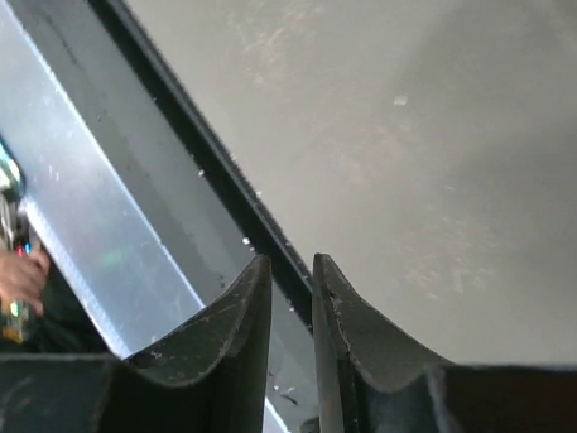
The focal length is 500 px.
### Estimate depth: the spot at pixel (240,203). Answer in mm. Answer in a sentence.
The distance between the lens and the spot at pixel (240,203) is 317 mm.

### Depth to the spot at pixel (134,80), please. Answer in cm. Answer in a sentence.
The range from the camera to the spot at pixel (134,80) is 33.1 cm.

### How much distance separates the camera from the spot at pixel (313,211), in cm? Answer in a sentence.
In this image, the depth of the spot at pixel (313,211) is roughly 25.6 cm.

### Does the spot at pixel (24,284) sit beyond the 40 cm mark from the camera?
Yes.

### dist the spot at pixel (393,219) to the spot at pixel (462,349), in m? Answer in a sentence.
The spot at pixel (462,349) lies at a distance from the spot at pixel (393,219) of about 0.067 m.

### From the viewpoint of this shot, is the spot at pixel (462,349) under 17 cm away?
No.

